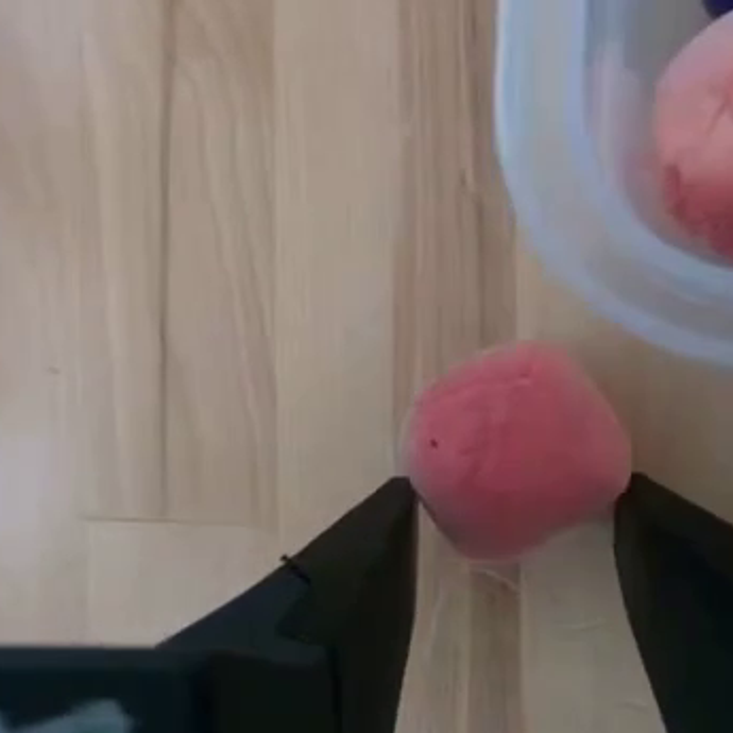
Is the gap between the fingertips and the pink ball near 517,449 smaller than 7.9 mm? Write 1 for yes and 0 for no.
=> 0
